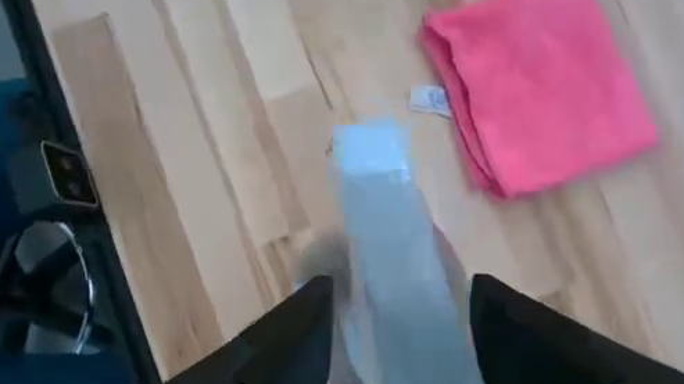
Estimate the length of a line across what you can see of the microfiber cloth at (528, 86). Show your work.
Real size: about 13.3 cm
Endpoints: (453, 113), (621, 54)
Apparent size = sqrt((621 - 453)^2 + (113 - 54)^2) = 178 px
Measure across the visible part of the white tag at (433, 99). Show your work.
Real size: about 2.9 cm
Endpoints: (411, 95), (448, 102)
Apparent size = sqrt((448 - 411)^2 + (102 - 95)^2) = 38 px
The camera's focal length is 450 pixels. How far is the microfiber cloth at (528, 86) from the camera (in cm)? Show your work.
Depth = focal length * real size / apparent size = 450 * 13.3 / 178 = 33.6 cm
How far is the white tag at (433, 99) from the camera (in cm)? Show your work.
Depth = focal length * real size / apparent size = 450 * 2.9 / 38 = 34.3 cm
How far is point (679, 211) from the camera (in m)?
0.35
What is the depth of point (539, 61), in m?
0.33
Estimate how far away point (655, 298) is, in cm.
34.7
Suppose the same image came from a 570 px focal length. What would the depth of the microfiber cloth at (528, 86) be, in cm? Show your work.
Depth = focal length * real size / apparent size = 570 * 13.3 / 178 = 42.6 cm
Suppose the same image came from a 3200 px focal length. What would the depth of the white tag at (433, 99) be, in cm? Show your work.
Depth = focal length * real size / apparent size = 3200 * 2.9 / 38 = 244.2 cm
